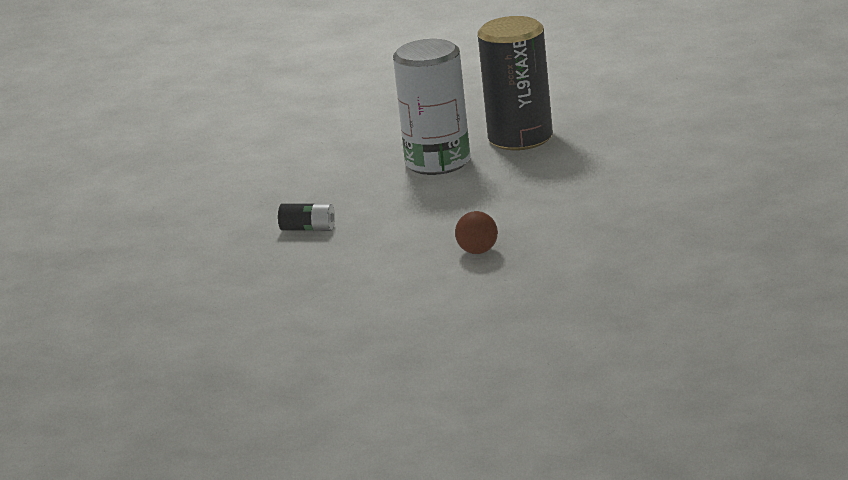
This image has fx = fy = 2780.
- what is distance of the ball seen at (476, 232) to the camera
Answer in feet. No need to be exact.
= 8
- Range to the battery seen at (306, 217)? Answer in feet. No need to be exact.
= 9
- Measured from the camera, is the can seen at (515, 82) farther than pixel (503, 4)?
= No
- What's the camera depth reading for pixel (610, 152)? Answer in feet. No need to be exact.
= 9
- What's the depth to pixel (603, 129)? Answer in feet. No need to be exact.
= 9
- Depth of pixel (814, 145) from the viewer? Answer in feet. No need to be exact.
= 9
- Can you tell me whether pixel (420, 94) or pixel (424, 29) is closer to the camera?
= pixel (420, 94)
